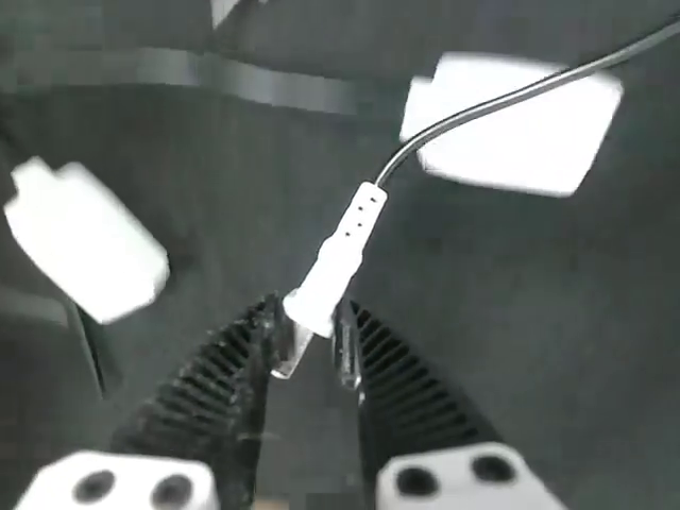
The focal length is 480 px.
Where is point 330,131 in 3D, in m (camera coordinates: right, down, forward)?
(-0.001, -0.038, 0.159)

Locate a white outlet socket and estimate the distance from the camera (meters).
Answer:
[510,121], 0.131 meters

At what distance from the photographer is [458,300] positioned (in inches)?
7.59

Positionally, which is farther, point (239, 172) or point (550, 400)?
point (550, 400)

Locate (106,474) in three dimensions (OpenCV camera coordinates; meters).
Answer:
(-0.035, 0.035, 0.076)

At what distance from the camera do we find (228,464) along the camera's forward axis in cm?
8.1

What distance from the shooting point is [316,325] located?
12.5 cm

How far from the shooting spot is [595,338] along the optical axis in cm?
19.9

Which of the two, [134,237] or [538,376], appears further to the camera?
[538,376]

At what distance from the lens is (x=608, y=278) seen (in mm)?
184

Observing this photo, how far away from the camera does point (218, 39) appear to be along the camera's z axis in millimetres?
146

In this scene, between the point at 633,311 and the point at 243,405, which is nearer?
the point at 243,405

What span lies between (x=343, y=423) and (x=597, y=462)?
0.127 m

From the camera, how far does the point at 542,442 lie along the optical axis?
233 millimetres

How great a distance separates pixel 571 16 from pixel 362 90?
0.063 meters

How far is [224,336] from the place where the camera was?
11.2 cm

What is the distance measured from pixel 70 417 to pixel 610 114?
0.265 metres

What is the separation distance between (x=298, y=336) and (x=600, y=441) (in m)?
0.185

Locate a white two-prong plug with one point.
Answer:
(324, 271)
